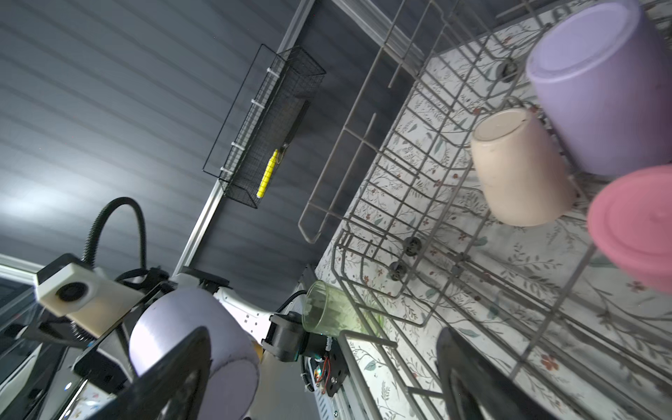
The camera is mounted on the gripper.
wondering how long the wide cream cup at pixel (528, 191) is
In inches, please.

5

